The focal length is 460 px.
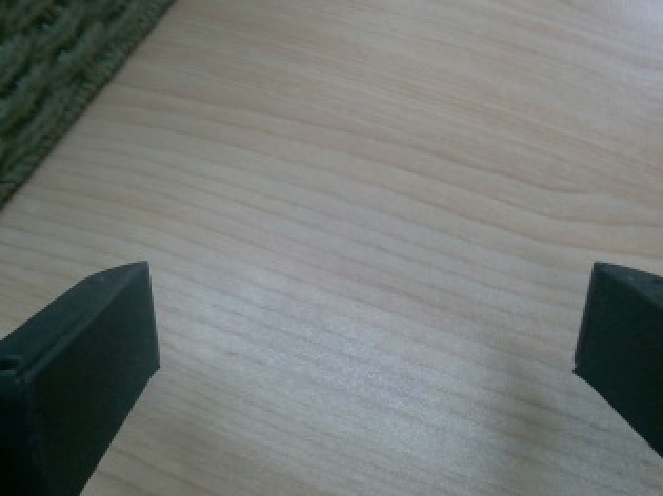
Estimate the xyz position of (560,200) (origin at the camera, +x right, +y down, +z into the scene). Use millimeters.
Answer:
(69, -14, 137)

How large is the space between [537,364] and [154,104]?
5.59 inches

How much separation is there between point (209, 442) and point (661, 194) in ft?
0.48

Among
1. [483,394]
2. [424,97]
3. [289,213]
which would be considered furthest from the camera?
[424,97]

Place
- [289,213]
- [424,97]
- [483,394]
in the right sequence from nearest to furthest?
[483,394], [289,213], [424,97]

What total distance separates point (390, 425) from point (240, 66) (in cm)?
12.9

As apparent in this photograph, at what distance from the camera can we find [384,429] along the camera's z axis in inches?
4.24

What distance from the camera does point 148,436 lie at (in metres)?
0.11

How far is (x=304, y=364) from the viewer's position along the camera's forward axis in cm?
11.5

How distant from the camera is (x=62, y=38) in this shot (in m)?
0.13

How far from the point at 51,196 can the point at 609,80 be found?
0.19 metres

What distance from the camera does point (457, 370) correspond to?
11.4 cm

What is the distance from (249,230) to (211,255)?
0.51 inches

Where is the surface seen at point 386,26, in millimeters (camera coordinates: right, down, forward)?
(21, -84, 173)

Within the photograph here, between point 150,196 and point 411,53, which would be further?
point 411,53

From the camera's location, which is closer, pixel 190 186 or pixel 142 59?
pixel 190 186

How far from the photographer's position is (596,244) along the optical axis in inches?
5.14

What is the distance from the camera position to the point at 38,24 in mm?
125

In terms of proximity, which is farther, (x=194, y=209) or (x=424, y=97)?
(x=424, y=97)

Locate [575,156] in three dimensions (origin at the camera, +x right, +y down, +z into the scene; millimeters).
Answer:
(77, -29, 145)

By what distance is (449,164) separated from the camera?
143mm

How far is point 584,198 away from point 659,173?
28mm

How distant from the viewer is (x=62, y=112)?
14.2 cm
